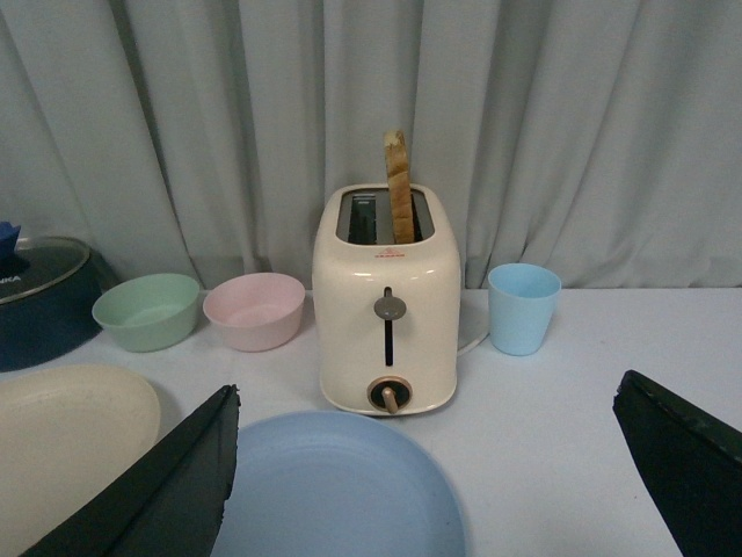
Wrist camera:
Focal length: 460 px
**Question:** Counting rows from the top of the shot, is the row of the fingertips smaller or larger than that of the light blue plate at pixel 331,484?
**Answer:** smaller

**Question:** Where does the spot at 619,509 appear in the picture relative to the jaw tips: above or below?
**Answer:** below

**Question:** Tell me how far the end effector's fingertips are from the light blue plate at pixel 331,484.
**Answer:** ~12.2 inches

